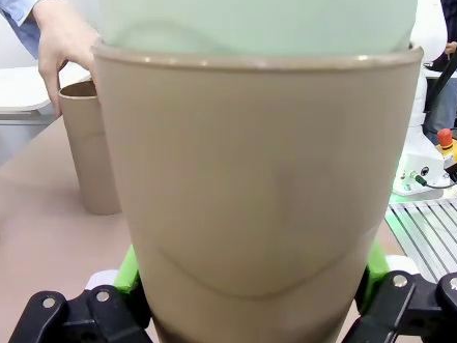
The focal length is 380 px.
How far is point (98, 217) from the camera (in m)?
0.46
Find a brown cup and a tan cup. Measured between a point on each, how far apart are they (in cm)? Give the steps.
Brown cup: at (256, 164), depth ~ 6.6 cm
Tan cup: at (79, 101), depth ~ 40.5 cm
Offset across the image ~ 16.2 cm
Depth offset = 40.5 - 6.6 = 33.9 cm
Total distance = sqrt(offset across the image**2 + depth offset**2) = sqrt(16.2**2 + 33.9**2) = 37.6 cm
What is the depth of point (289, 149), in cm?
6.4
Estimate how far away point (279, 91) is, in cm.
6.0
